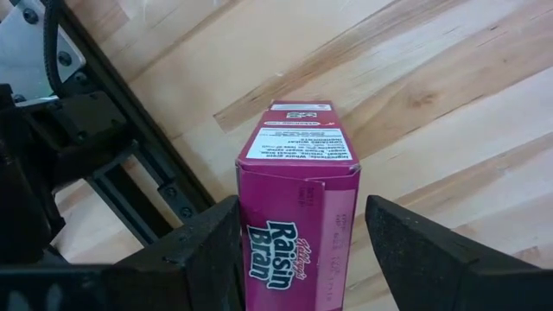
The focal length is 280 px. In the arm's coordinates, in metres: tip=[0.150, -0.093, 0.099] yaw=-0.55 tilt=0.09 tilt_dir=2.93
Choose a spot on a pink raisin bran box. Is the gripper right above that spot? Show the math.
Pink raisin bran box: pixel (298, 185)
Spot straight below the gripper: (304, 206)
Error right in the image ≈ -0.002 m
Error up in the image ≈ 0.016 m
Image right, in the arm's axes = (cos(yaw), sin(yaw)) = (cos(-0.55), sin(-0.55)) = (0.853, -0.523)
Image up, in the arm's axes = (-sin(yaw), cos(yaw)) = (0.523, 0.853)
Move = error right * image right + error up * image up = -0.002 * (0.853, -0.523) + 0.016 * (0.523, 0.853) = (0.007, 0.015) m
Goal = tip + move = (0.150, -0.093) + (0.007, 0.015) = (0.157, -0.078) m
Length of the move = sqrt(0.007^2 + 0.015^2) = 0.017 m
Lined up (within 0.02 m)? 0.017 < 0.02, so yes
